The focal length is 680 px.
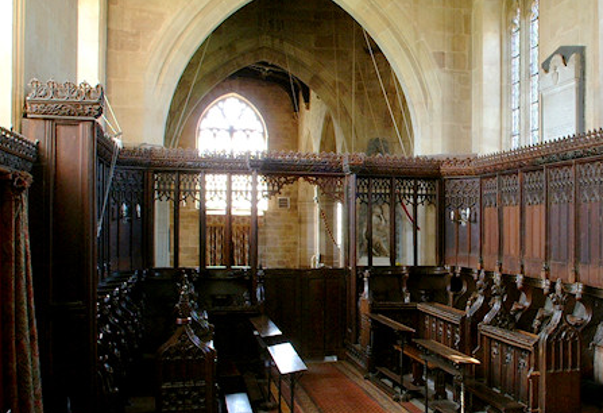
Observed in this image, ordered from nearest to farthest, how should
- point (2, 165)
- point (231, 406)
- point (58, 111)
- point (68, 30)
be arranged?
point (2, 165), point (58, 111), point (231, 406), point (68, 30)

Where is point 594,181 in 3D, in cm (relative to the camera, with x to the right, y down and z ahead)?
(272, -23, 618)

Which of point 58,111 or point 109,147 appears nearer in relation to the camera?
point 58,111

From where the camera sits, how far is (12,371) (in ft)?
13.1

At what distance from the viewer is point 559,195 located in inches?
268

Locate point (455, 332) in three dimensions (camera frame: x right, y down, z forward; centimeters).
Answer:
(160, 131, 706)

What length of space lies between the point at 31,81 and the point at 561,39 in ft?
20.8

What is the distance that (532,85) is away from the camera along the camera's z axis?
9931 mm

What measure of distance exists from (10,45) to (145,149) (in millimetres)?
3488

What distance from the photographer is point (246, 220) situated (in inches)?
832

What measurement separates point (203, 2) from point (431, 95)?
3844 mm

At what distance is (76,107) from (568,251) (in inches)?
185

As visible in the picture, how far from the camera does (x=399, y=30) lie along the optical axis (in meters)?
10.9

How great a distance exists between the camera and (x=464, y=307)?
875cm

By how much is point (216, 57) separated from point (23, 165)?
11.0 meters

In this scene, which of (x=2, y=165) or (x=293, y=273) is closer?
(x=2, y=165)

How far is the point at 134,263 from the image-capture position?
8.29m

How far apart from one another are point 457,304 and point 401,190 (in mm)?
1705

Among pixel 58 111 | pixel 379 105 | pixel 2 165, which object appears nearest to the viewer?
pixel 2 165

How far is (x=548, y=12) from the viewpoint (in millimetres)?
8694

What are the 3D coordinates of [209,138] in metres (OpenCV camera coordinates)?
(-2.80, -2.11, 21.30)

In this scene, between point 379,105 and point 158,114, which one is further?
point 379,105

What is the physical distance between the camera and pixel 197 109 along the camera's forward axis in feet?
67.8
